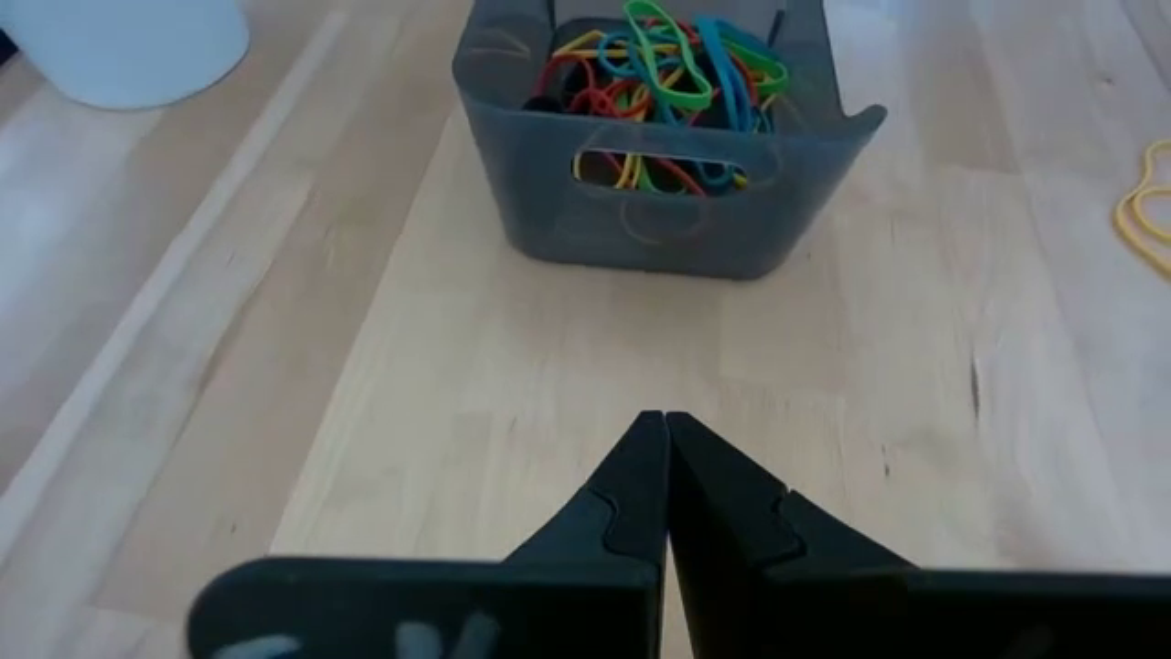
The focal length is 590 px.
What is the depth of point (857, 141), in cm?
17.8
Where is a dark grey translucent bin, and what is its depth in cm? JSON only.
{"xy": [575, 222], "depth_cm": 22.1}
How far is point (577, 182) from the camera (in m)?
0.201
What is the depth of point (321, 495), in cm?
19.7
